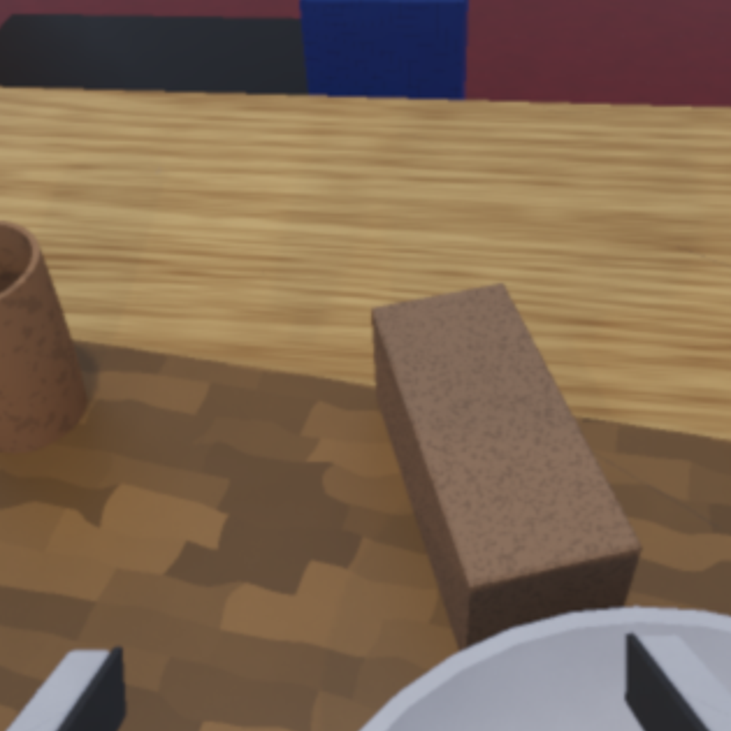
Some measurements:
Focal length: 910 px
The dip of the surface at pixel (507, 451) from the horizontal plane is 0 deg.
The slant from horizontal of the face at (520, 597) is 90 deg.
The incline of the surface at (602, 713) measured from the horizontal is 53 deg.
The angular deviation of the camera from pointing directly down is 45 deg.
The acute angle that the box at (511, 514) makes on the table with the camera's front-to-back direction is 10 deg.
